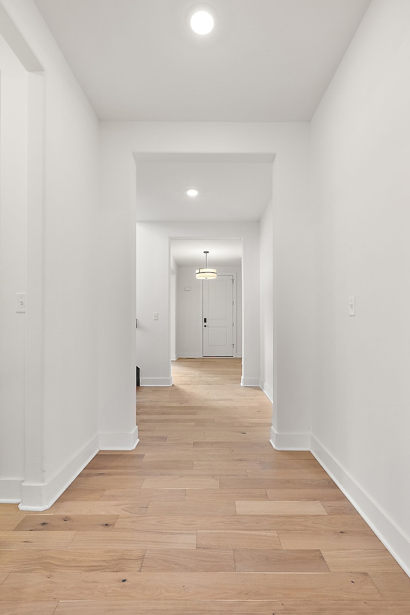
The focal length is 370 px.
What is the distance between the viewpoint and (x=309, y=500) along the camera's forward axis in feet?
6.84

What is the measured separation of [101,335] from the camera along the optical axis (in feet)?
9.57

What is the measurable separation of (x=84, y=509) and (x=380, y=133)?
8.03 feet

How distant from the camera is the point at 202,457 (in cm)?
276

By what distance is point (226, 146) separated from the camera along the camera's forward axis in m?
2.95

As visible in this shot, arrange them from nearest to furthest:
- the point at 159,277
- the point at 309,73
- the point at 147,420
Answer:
the point at 309,73 < the point at 147,420 < the point at 159,277

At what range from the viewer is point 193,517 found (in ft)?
6.25

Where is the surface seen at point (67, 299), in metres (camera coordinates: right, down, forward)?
(-0.85, -0.05, 2.30)

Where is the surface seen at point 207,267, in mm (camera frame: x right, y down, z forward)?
(79, -1098, 10141)

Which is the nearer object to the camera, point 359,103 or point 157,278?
point 359,103

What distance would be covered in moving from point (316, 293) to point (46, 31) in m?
2.34

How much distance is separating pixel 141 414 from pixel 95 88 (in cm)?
304

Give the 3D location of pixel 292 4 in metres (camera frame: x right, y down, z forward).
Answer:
(0.44, -1.52, 1.86)

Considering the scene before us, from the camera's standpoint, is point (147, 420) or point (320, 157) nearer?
point (320, 157)

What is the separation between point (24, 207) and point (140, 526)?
5.97 feet

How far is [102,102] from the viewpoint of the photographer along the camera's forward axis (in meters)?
2.71

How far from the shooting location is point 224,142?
2.95 m

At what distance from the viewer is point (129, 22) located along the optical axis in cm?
198

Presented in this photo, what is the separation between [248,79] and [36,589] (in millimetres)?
2928

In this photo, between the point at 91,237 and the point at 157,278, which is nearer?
the point at 91,237

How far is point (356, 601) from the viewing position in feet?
4.38

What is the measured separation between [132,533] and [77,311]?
1356 millimetres

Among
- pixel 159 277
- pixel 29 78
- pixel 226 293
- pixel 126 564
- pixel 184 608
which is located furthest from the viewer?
pixel 226 293
